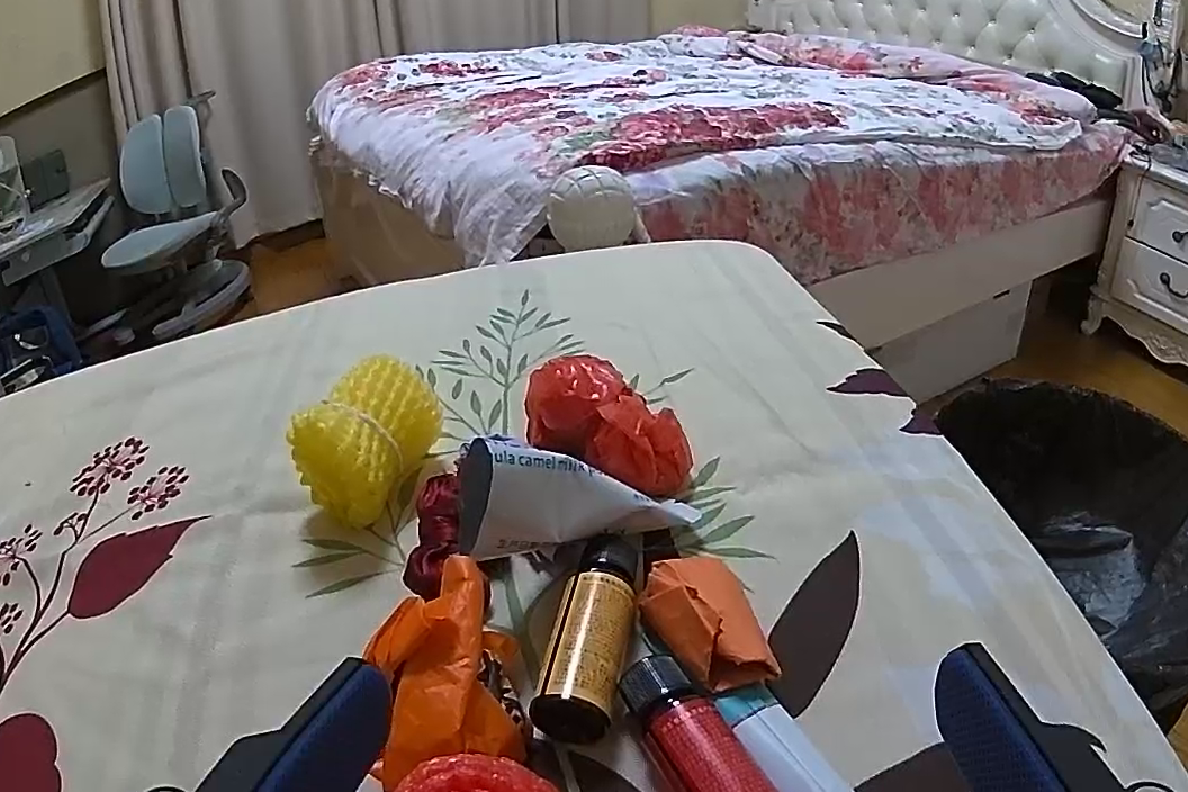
- Suppose the image is a map with north at the top. Is the red-orange wad north of the gold bottle near x=584, y=646?
- Yes
- Does dragging the white tube rightward take it away from the middle of the image?
- Yes
- Would `dist(the red-orange wad) < dist(the red bottle near x=723, y=777)` evaluate to true, with dist measured from the camera?
- No
- If I drag the white tube straight toward the paper packet near x=558, y=501, which way does it move in the image, left or right?
- Left
